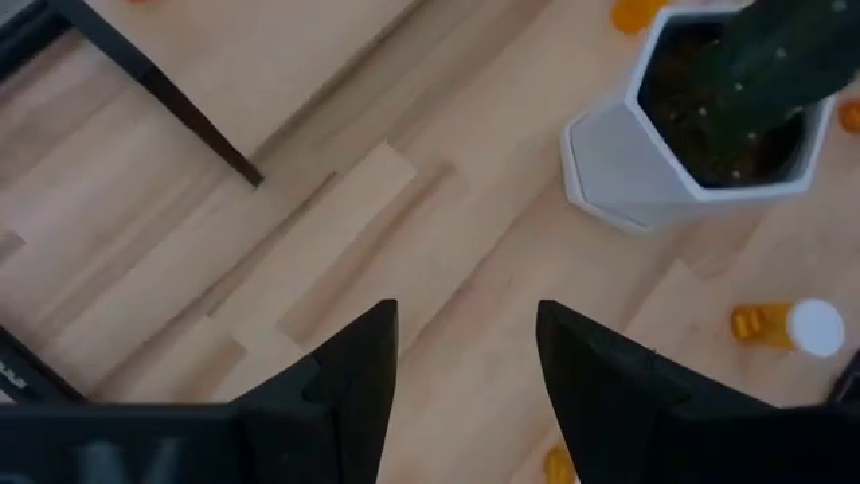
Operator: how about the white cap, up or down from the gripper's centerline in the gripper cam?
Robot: down
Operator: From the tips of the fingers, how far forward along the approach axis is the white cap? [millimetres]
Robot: 206 mm
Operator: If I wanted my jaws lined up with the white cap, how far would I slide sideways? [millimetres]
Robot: 295 mm to the right
